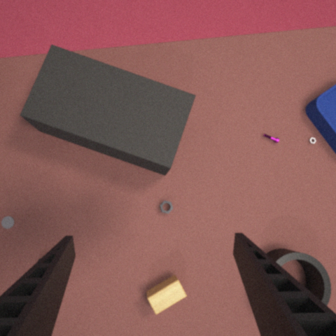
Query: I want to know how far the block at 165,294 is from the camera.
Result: It's roughly 16.6 inches from the lens.
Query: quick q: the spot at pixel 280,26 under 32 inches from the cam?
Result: no
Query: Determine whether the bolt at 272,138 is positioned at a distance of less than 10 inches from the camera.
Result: no
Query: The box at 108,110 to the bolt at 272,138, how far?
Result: I get 11.2 inches.
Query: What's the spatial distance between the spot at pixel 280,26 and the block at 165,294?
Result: Close to 60.4 inches.
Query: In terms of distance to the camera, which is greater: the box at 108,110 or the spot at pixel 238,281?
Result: The spot at pixel 238,281 is more distant.
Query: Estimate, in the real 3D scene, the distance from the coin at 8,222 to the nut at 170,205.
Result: roughly 10.2 inches
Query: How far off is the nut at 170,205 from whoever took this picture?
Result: Roughly 18.5 inches.
